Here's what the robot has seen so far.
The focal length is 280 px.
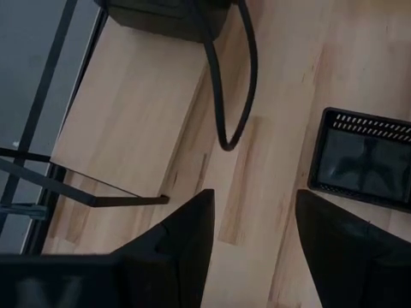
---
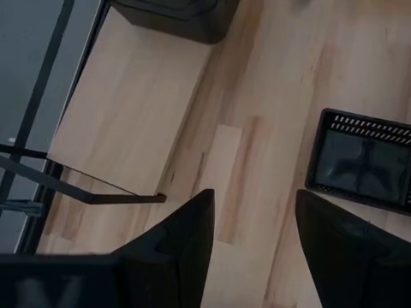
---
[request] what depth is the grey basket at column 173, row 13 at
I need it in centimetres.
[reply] 36.6 centimetres
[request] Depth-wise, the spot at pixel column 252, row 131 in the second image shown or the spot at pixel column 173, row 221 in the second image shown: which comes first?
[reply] The spot at pixel column 173, row 221 in the second image shown
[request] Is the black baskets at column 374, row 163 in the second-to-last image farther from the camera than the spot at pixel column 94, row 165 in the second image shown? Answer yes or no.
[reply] No
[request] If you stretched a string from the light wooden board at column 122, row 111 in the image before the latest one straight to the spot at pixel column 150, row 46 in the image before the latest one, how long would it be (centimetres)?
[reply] 11.3 centimetres
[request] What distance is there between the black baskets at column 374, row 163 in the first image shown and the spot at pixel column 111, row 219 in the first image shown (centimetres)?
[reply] 41.9 centimetres
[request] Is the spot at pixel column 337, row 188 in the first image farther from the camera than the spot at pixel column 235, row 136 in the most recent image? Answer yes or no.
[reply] No
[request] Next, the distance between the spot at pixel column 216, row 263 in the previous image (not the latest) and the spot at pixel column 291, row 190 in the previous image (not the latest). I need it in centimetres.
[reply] 15.6 centimetres
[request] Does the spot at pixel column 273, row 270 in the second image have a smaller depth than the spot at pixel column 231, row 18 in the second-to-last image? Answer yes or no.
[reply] Yes
